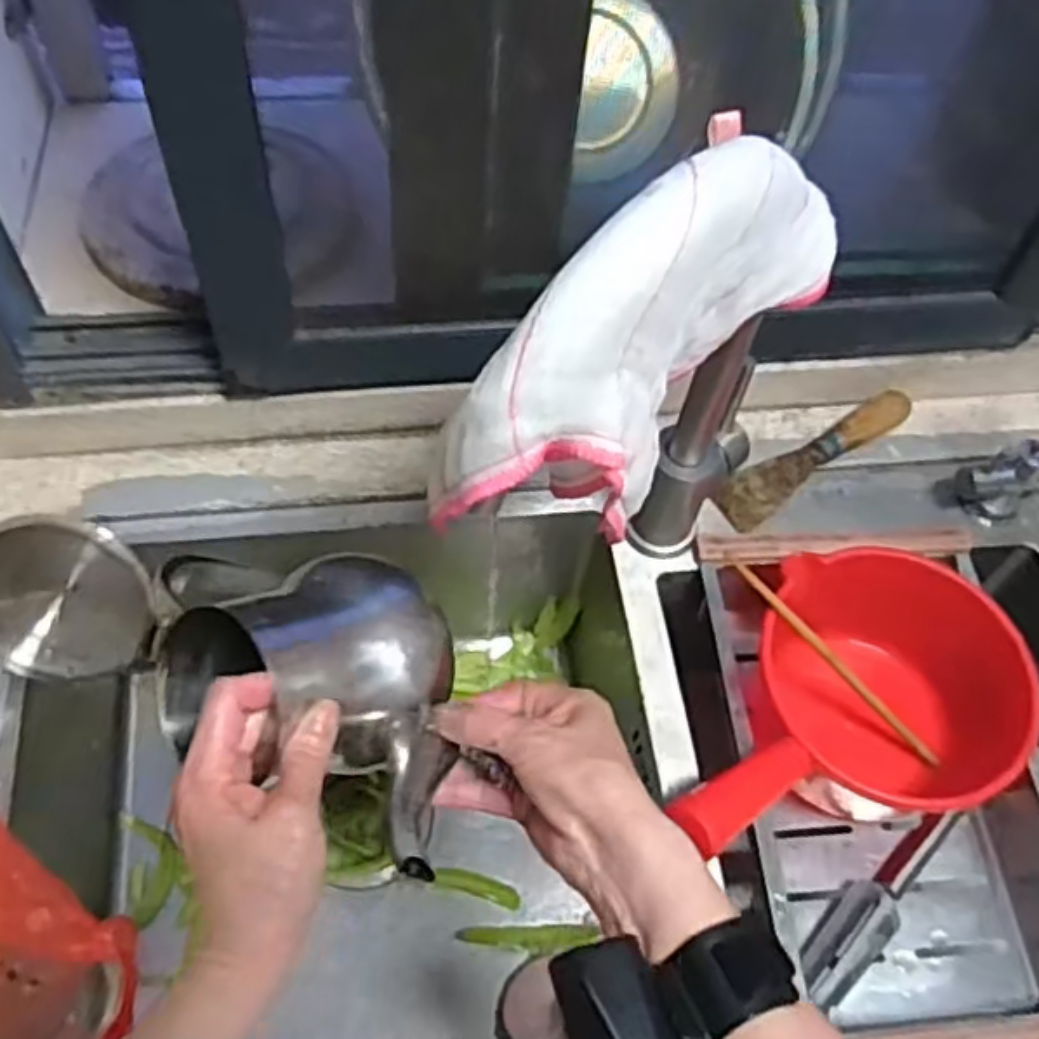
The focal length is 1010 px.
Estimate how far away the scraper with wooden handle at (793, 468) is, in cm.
76.9
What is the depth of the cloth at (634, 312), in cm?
41.9
